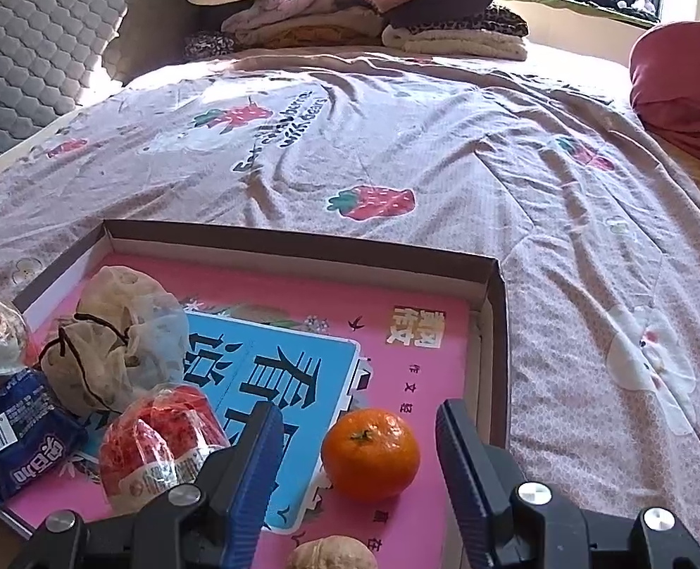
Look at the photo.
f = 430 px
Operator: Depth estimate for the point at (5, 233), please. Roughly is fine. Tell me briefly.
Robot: The camera depth at the point at (5, 233) is 36 centimeters.
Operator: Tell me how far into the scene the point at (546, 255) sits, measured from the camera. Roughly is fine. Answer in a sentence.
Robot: The distance between the lens and the point at (546, 255) is 30 centimeters.
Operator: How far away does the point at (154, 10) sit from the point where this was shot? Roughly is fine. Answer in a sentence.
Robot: The camera sees the point at (154, 10) at a depth of 97 centimeters.
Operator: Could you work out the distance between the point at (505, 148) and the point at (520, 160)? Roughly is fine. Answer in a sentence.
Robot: A straight line from the point at (505, 148) to the point at (520, 160) would be 3 centimeters long.
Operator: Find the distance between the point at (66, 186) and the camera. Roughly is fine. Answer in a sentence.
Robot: Relative to the camera, the point at (66, 186) sits at a depth of 43 centimeters.
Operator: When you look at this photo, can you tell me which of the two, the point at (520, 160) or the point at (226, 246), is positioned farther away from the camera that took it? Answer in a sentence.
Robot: Between the point at (520, 160) and the point at (226, 246), the more distant from the lens is the point at (520, 160).
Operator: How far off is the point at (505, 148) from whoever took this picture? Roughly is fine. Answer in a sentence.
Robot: The point at (505, 148) has a depth from the camera of 44 centimeters.
